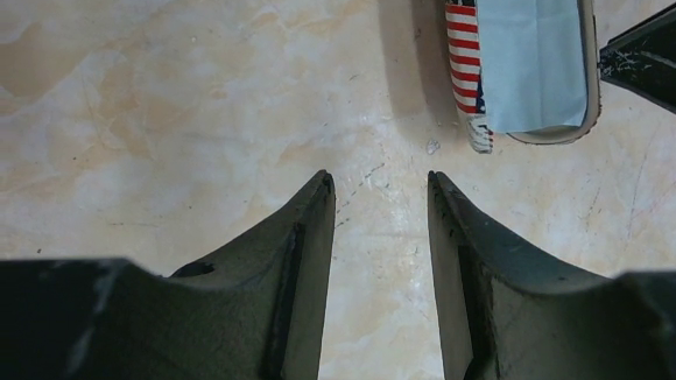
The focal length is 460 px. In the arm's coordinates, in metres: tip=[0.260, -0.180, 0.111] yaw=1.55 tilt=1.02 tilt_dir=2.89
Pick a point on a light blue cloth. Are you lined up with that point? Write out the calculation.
Light blue cloth: at (534, 86)
Spot straight below the gripper: (318, 179)
Gap right in the picture ≈ 0.123 m
Gap up in the picture ≈ 0.055 m
Picture right, in the arm's axes = (cos(yaw), sin(yaw)) = (cos(1.55), sin(1.55)) = (0.021, 1.000)
Picture up, in the arm's axes = (-sin(yaw), cos(yaw)) = (-1.000, 0.021)
Move = gap right * picture right + gap up * picture up = 0.123 * (0.021, 1.000) + 0.055 * (-1.000, 0.021) = (-0.052, 0.124) m
New position = tip + move = (0.260, -0.180) + (-0.052, 0.124) = (0.208, -0.056) m
Length of the move = sqrt((-0.052)^2 + 0.124^2) = 0.134 m
Lined up (within 0.02 m)? 0.134 >= 0.02, so no
